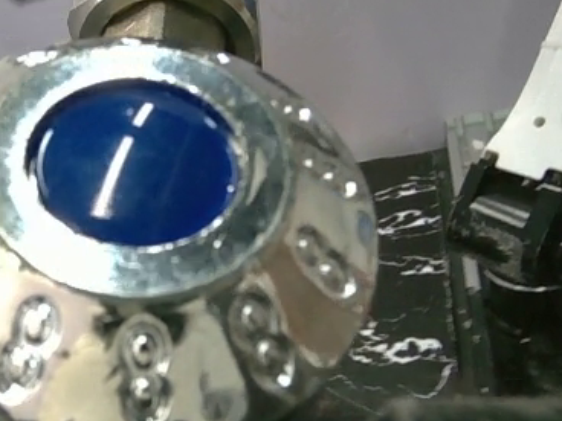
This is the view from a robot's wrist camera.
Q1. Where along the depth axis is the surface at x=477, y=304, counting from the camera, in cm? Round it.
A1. 60 cm.

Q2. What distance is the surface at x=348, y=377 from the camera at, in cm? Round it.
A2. 57 cm.

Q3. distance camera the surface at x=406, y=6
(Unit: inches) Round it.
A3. 28 in.

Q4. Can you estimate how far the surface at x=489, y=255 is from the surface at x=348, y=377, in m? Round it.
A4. 0.15 m.

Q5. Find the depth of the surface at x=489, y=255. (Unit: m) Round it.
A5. 0.50 m.

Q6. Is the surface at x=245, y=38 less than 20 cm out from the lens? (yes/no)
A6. Yes.

